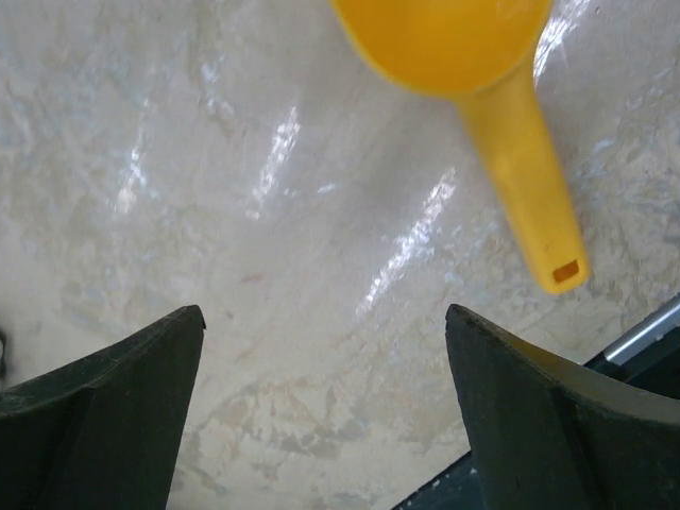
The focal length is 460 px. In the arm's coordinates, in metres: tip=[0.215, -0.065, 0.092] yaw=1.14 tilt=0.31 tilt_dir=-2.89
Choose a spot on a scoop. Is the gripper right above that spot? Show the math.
Scoop: pixel (451, 47)
Where the gripper would land: (357, 217)
Error right in the image ≈ 0.030 m
Error up in the image ≈ 0.082 m
Image right, in the arm's axes = (cos(yaw), sin(yaw)) = (cos(1.14), sin(1.14)) = (0.418, 0.909)
Image up, in the arm's axes = (-sin(yaw), cos(yaw)) = (-0.909, 0.418)
Move = error right × image right + error up × image up = 0.030 × (0.418, 0.909) + 0.082 × (-0.909, 0.418) = (-0.062, 0.062) m
Target = tip + move = (0.215, -0.065) + (-0.062, 0.062) = (0.153, -0.003) m
Distance to move = √((-0.062)² + 0.062²) = 0.088 m
Lined up (within 0.02 m)? 0.088 ≥ 0.02, so no
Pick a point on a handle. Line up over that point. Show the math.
Handle: pixel (500, 111)
Where the gripper would land: (357, 217)
Error right in the image ≈ 0.049 m
Error up in the image ≈ 0.064 m
Image right, in the arm's axes = (cos(yaw), sin(yaw)) = (cos(1.14), sin(1.14)) = (0.418, 0.909)
Image up, in the arm's axes = (-sin(yaw), cos(yaw)) = (-0.909, 0.418)
Move = error right × image right + error up × image up = 0.049 × (0.418, 0.909) + 0.064 × (-0.909, 0.418) = (-0.038, 0.071) m
Target = tip + move = (0.215, -0.065) + (-0.038, 0.071) = (0.177, 0.006) m
Distance to move = √((-0.038)² + 0.071²) = 0.081 m
Lined up before the move (within 0.02 m)? 0.081 ≥ 0.02, so no
